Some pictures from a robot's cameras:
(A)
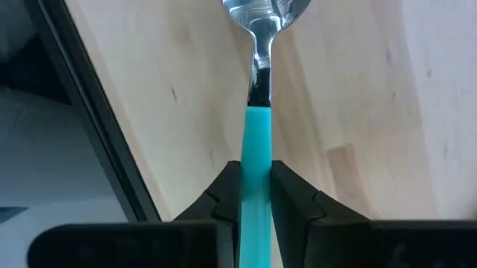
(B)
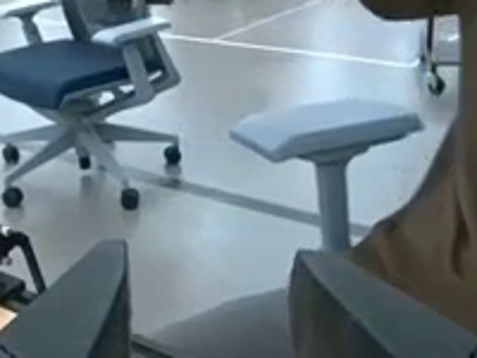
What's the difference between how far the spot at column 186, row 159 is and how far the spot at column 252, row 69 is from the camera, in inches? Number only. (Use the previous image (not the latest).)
1.4
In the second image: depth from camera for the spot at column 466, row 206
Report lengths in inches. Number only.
24.3
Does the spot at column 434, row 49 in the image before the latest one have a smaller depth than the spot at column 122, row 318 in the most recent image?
No.
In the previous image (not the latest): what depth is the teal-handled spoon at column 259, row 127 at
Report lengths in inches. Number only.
3.9
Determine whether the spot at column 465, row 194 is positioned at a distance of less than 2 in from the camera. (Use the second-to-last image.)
No.
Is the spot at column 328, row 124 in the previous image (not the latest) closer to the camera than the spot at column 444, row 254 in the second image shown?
Yes.
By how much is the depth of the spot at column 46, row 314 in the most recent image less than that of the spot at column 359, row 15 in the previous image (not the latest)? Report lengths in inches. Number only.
1.1
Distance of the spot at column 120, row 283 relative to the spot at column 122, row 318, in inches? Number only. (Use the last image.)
0.2
